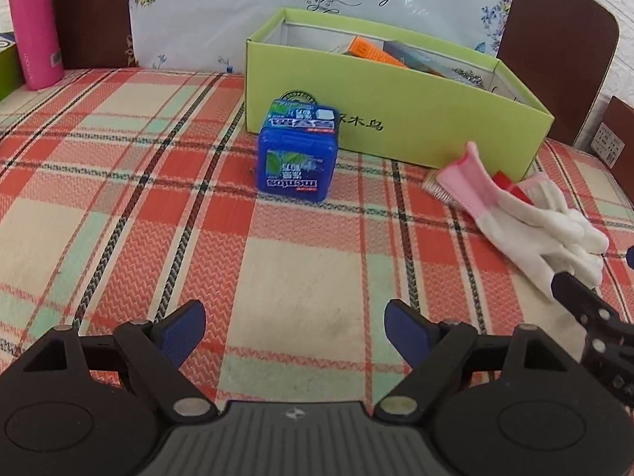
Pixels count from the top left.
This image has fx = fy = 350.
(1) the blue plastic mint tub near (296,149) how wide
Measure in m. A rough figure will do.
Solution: roughly 0.05 metres
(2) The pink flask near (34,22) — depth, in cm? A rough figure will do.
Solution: roughly 31 centimetres
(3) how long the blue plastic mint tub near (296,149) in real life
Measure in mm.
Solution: roughly 76 millimetres
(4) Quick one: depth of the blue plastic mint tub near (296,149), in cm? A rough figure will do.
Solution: roughly 23 centimetres
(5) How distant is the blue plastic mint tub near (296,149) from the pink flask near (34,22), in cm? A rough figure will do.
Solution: roughly 41 centimetres
